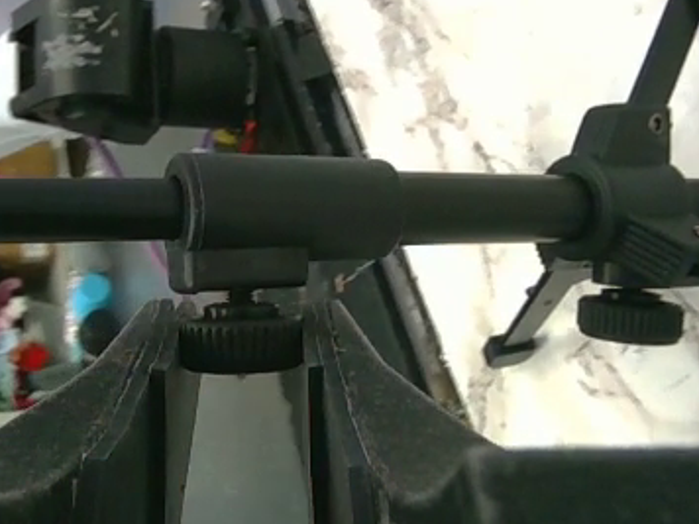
What's the range from the camera to the surface at (x=4, y=222)? Answer in centimetres. Return JSON.
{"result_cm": 10.8}
Is the surface at (x=501, y=20) farther from the camera than the surface at (x=483, y=210), or is it the other way around? Return JSON.
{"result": "surface at (x=501, y=20)"}
Estimate the camera's range to the surface at (x=6, y=106). Answer in centimetres. Return JSON.
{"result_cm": 42.7}
Camera-to-surface at (x=641, y=44) range? Answer in centimetres. Return JSON.
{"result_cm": 23.7}
Could you estimate how far the surface at (x=266, y=30) is from the camera? Answer in centimetres. Return JSON.
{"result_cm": 46.8}
Find the distance between the surface at (x=8, y=446) and the camera. Answer in centimetres. Return JSON.
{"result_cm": 7.8}
